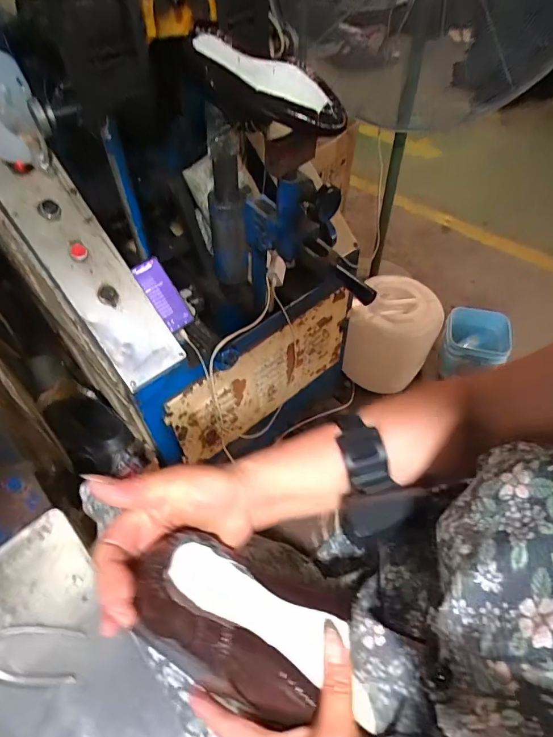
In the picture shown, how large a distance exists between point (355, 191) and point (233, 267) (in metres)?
1.730

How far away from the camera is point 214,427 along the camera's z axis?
1.032 meters

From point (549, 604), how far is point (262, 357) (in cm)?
85.3

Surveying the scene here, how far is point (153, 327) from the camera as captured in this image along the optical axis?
0.820m

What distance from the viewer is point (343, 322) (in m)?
1.236

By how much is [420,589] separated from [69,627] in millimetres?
353

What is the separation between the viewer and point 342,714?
0.273m

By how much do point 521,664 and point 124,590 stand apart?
0.223 metres

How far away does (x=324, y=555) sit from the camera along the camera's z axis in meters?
0.476

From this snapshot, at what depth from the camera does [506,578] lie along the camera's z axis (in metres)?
0.203

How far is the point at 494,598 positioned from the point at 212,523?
7.39 inches

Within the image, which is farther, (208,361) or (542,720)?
(208,361)

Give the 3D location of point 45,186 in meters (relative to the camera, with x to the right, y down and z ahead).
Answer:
(-0.411, -0.324, 0.752)

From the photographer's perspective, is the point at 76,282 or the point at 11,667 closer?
the point at 11,667

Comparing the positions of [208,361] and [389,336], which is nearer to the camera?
[208,361]

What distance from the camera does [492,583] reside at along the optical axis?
20.8 cm

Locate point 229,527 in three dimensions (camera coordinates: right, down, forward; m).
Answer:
(-0.036, 0.122, 0.323)

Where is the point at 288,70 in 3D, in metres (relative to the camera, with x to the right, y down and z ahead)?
(0.015, -0.362, 0.513)

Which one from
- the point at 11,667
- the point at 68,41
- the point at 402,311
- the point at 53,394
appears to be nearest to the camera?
the point at 11,667

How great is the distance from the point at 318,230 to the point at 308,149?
0.402 ft

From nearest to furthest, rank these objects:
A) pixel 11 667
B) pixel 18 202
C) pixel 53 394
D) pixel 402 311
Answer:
1. pixel 11 667
2. pixel 18 202
3. pixel 53 394
4. pixel 402 311

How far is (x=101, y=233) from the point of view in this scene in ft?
2.573

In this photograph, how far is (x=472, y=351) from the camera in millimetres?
1466
